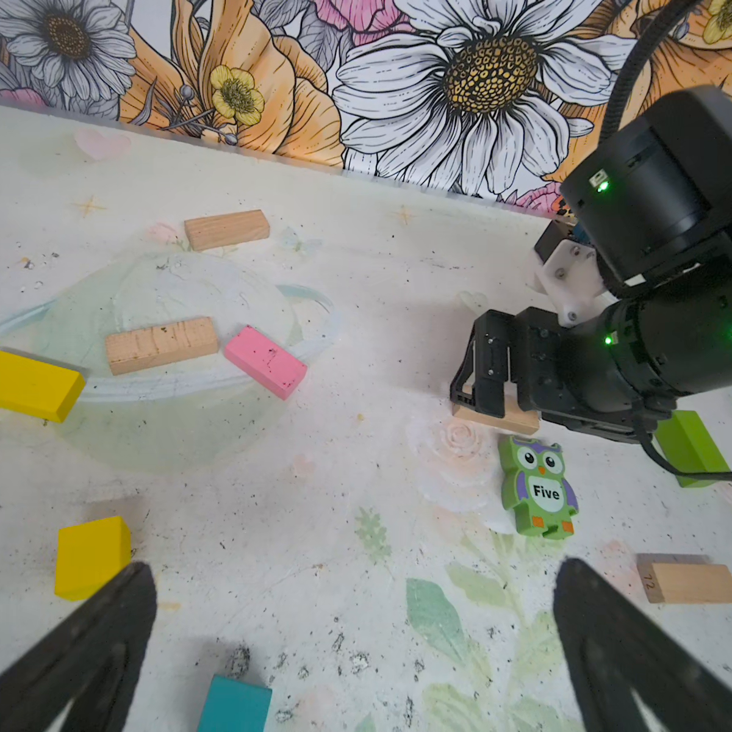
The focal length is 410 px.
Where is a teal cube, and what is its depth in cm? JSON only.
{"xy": [235, 703], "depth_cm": 19.7}
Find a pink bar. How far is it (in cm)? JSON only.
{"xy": [266, 362], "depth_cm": 32.1}
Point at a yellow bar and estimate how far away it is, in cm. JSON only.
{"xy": [20, 383], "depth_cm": 26.5}
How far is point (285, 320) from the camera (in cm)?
36.6
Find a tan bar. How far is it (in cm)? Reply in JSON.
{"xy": [162, 343], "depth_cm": 30.8}
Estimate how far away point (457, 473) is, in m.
0.33
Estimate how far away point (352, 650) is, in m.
0.25
